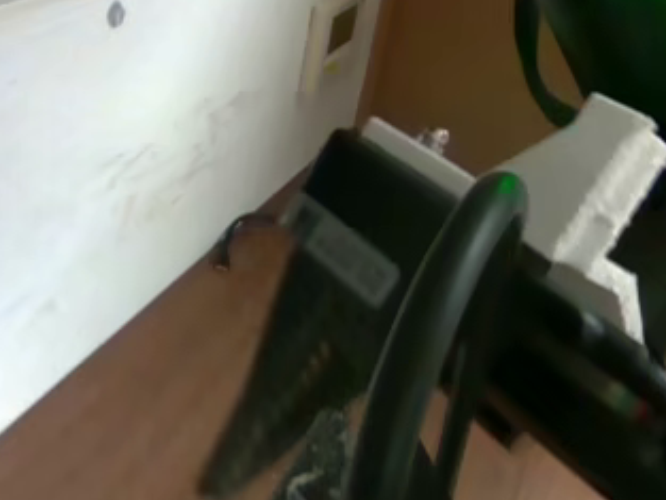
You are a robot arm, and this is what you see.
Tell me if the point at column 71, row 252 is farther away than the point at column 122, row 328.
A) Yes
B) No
B
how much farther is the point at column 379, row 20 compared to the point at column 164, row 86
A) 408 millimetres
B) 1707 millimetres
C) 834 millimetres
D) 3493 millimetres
A
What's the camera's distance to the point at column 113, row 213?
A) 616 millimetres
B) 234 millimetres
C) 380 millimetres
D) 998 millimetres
A
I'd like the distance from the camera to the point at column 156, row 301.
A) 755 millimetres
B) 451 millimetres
A
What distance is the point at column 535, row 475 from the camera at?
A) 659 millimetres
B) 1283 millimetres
A
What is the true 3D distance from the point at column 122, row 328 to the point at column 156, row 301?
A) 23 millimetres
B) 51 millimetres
B
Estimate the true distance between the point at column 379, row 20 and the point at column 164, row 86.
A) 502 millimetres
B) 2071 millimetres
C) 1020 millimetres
A
